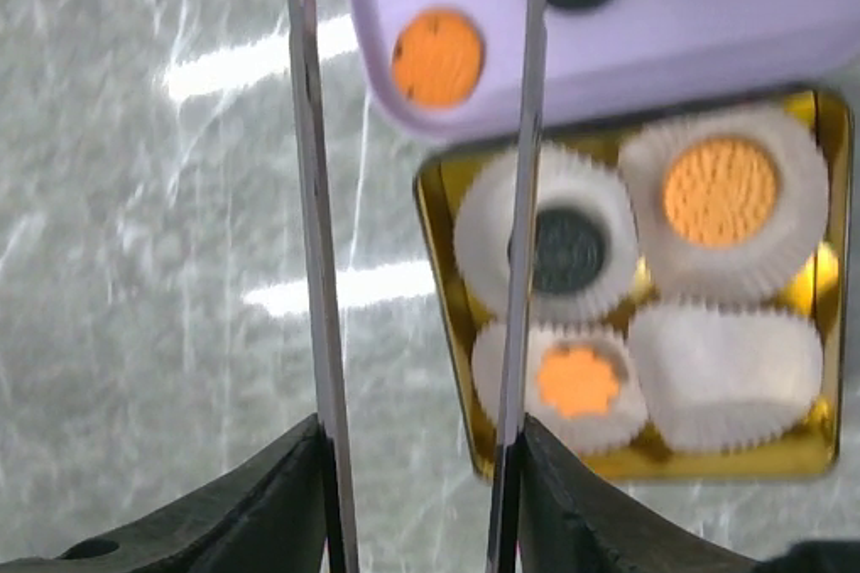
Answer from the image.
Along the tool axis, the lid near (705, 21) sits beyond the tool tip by 20.0 cm.
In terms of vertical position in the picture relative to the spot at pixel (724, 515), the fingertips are further up.
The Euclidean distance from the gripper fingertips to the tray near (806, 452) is 24.6 cm.
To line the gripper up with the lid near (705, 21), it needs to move 11.2 cm to the right.
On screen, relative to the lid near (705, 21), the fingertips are lower.
